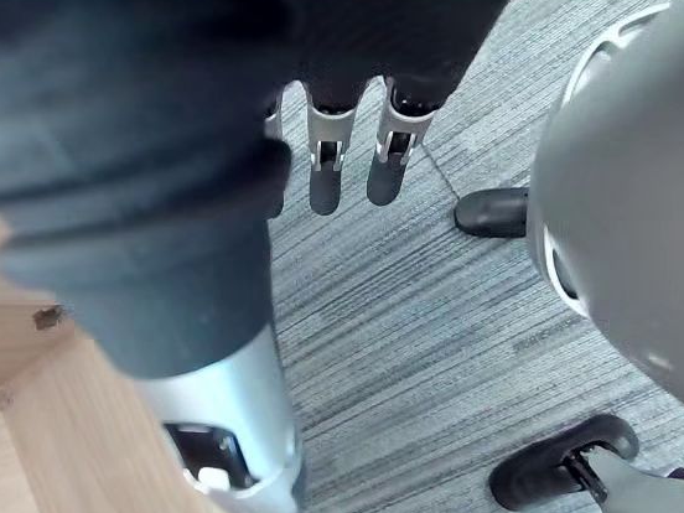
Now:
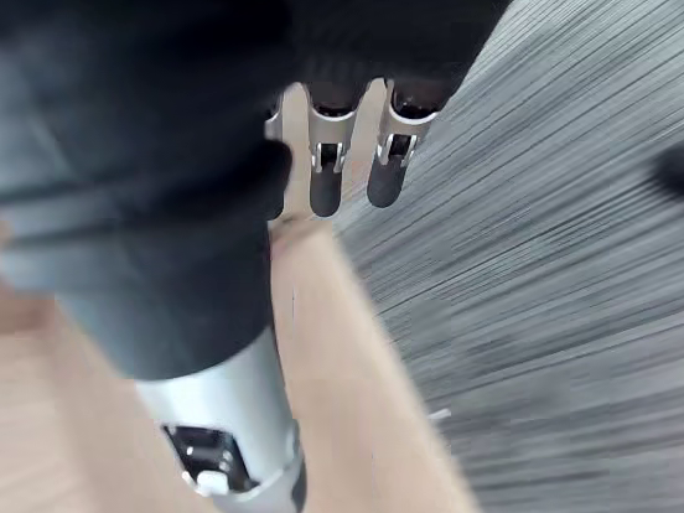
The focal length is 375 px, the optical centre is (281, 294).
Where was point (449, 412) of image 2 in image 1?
hidden
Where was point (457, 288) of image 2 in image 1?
hidden
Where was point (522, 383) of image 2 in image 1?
[308, 449]
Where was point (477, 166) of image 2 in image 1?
hidden
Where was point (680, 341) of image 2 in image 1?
[413, 402]
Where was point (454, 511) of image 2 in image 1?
out of view
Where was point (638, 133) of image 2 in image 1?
[371, 236]
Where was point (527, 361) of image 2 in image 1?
[310, 428]
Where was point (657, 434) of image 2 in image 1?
[408, 485]
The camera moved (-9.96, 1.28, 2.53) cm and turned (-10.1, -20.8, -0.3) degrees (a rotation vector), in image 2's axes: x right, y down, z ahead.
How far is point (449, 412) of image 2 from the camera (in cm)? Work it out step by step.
In image 1: hidden, so can't triangulate
Depth ≈ 65.6 cm
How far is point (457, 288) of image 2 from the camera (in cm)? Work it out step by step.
In image 1: hidden, so can't triangulate
Depth ≈ 61.9 cm
